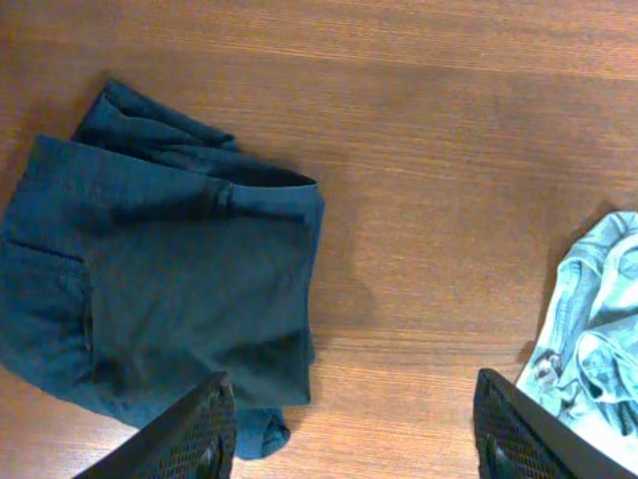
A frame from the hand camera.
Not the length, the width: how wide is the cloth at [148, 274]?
27.4 cm
